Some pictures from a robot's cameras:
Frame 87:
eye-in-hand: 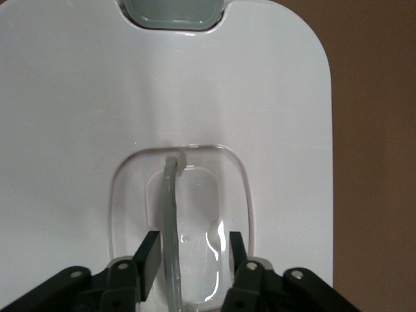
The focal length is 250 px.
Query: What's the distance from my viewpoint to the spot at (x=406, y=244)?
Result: It's 39.9cm away.
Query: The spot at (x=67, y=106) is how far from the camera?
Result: Somewhere near 15.1cm.
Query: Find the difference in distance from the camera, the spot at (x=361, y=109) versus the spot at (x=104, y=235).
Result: by 20.2cm
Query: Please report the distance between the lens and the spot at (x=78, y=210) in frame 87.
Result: The depth is 15.8cm.
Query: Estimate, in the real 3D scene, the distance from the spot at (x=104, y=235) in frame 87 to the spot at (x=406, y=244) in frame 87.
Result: Somewhere around 45.8cm.
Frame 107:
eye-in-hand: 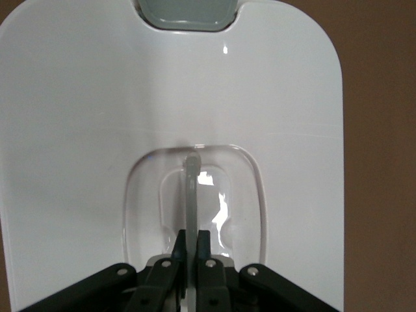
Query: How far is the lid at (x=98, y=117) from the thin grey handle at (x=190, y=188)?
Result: Around 8.0cm, point to point.
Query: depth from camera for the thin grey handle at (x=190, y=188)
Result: Roughly 15.6cm from the viewpoint.
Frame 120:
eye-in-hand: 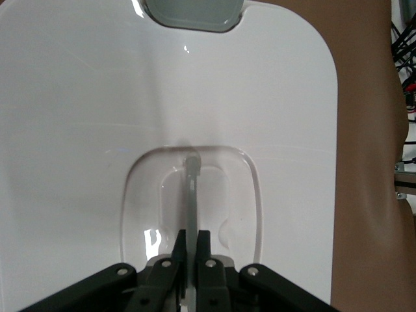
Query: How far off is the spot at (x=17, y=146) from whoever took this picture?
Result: Around 14.8cm.
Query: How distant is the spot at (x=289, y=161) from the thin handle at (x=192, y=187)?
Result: Around 7.7cm, point to point.
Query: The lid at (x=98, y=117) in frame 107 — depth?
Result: It's about 16.9cm away.
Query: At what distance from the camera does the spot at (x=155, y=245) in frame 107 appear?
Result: Around 18.2cm.
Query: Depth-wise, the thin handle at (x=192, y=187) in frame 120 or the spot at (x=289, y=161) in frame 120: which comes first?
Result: It's the thin handle at (x=192, y=187) in frame 120.
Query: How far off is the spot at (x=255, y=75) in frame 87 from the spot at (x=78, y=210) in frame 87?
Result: Just about 14.6cm.
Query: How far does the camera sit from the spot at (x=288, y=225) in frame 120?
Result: Close to 19.1cm.
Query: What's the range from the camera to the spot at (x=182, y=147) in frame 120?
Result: Depth: 17.2cm.
